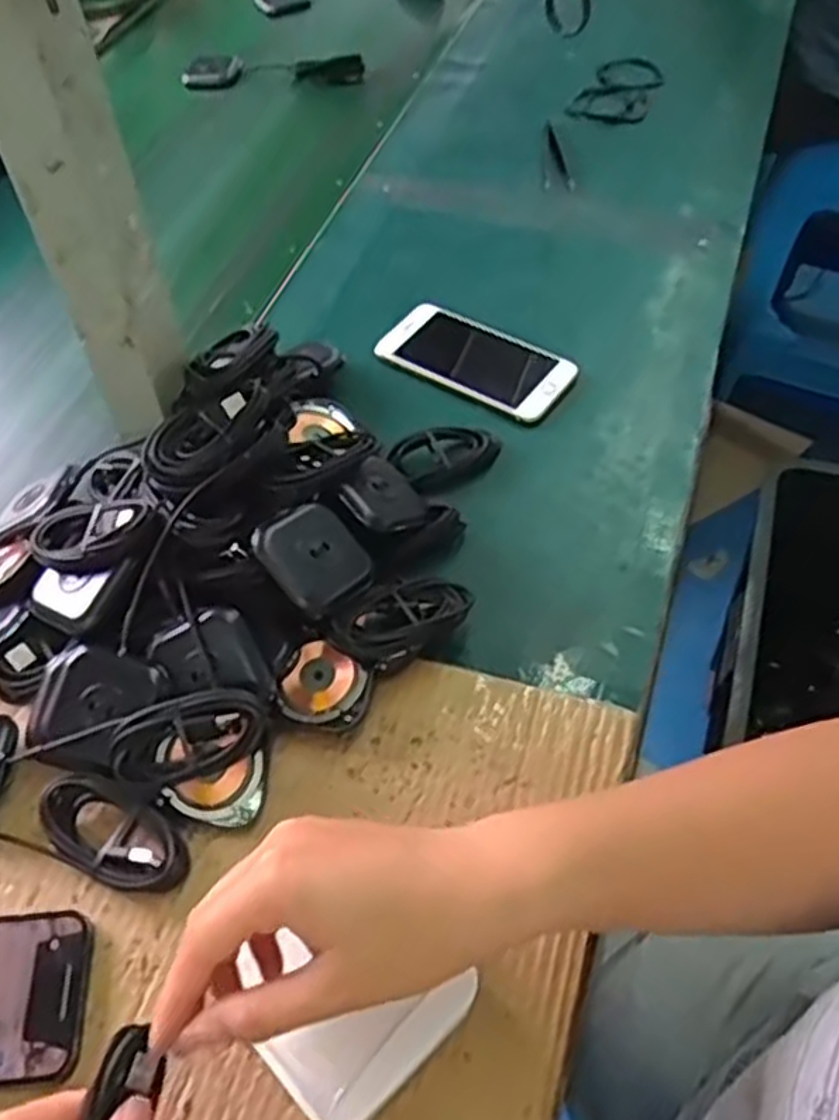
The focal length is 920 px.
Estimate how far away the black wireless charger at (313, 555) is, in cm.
48.9
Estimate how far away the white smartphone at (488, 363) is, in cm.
64.9
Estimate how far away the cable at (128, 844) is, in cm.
44.3
